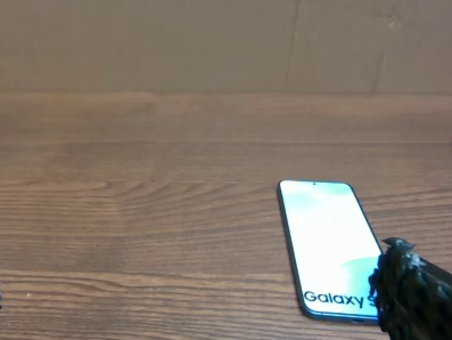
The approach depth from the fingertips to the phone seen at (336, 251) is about 0.163 m.
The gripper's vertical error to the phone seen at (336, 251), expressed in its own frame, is 0.146 m down.
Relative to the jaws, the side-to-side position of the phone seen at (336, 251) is 0.133 m right.
